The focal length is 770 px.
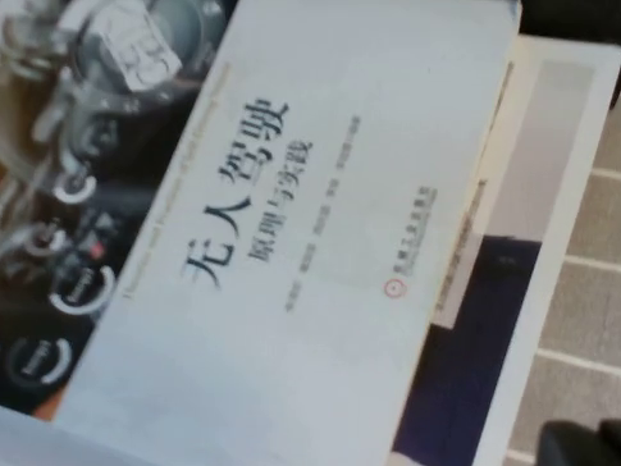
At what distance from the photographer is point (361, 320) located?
0.266m

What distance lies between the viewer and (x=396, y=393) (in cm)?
25.3

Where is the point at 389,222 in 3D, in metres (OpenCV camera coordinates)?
(0.029, -0.004, 0.281)

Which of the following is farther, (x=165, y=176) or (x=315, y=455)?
(x=165, y=176)

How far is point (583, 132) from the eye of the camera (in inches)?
11.25

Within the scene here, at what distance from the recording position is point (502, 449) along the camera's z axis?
244 mm

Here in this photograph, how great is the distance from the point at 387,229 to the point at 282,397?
0.071m

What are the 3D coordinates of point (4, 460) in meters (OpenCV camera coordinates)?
(-0.105, 0.078, 0.261)

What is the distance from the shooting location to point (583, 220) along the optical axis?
32.2cm

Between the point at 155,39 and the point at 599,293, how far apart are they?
206 mm

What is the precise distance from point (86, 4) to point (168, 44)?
4.4 cm

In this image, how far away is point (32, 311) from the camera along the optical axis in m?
0.282

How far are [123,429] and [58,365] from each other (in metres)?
0.035

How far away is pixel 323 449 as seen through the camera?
25.1cm

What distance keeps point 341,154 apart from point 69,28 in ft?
0.433

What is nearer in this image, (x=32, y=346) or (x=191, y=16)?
(x=32, y=346)

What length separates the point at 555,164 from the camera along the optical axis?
282 mm

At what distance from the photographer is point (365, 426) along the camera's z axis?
0.252 m

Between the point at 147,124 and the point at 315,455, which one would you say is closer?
the point at 315,455

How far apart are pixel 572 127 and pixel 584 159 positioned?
1.3 cm

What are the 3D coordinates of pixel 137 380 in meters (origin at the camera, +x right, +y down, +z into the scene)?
(-0.060, 0.052, 0.267)
